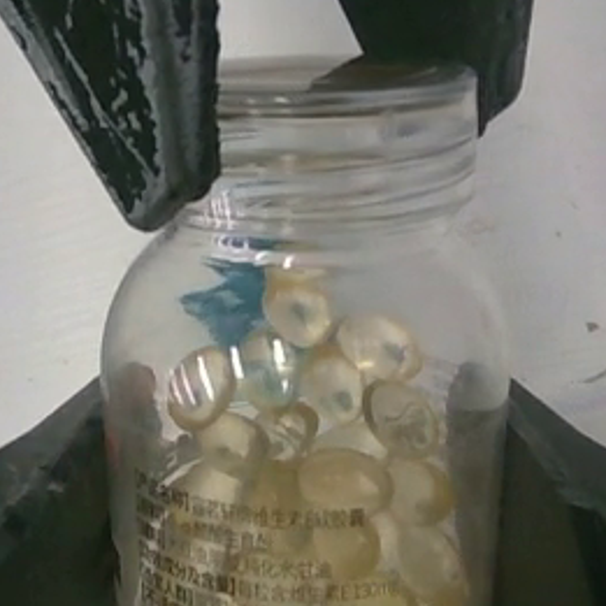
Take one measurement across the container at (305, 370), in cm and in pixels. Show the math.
Actual size ~ 4.7 cm
Opposite edges: (107, 442), (500, 442)
Size in the image = 500 - 107 = 393 px
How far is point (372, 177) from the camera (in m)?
0.096
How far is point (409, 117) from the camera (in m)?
0.096
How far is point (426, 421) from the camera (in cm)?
10.0
